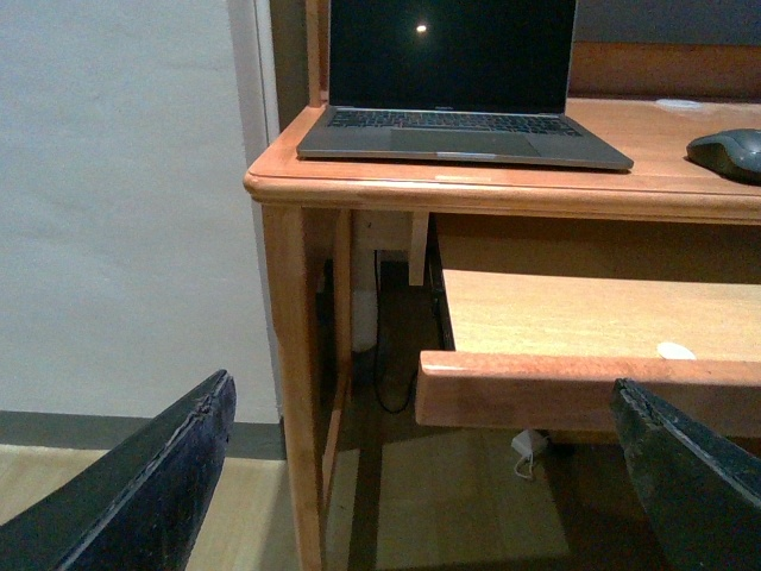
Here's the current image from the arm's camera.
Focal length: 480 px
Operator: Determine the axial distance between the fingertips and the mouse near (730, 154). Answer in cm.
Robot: 33.1
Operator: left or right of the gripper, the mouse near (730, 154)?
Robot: right
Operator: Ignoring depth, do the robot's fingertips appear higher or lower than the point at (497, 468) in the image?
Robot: higher
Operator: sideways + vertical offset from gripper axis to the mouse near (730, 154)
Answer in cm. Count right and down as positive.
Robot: (29.3, 3.0)
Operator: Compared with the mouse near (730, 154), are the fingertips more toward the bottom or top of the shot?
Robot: bottom
